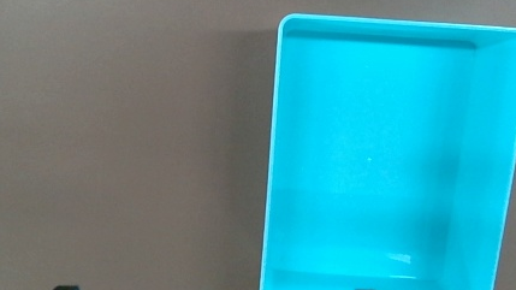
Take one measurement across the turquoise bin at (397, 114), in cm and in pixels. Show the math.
Real size ≈ 25.8 cm
Opposite edges: (269, 167), (510, 184)
Apparent size = √((510 - 269)² + (184 - 167)²) = 242 px
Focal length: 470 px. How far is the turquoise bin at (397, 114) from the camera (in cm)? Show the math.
Distance = focal length × real size / apparent size = 470 × 25.8 / 242 = 50.1 cm
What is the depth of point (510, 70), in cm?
46.5
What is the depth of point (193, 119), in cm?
55.4
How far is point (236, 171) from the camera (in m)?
0.56
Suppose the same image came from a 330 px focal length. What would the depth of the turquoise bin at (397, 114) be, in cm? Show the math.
Distance = focal length × real size / apparent size = 330 × 25.8 / 242 = 35.2 cm
